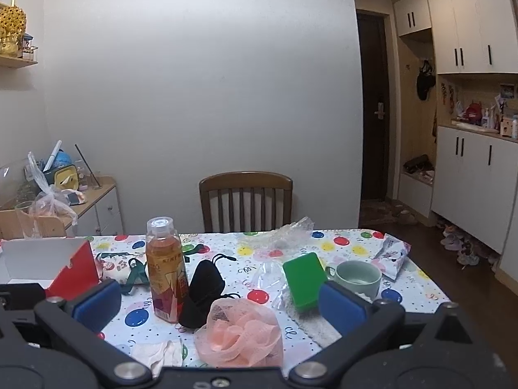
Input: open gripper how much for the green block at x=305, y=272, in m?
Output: Approximately 0.065 meters.
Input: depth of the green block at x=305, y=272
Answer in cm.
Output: Approximately 51.3 centimeters.
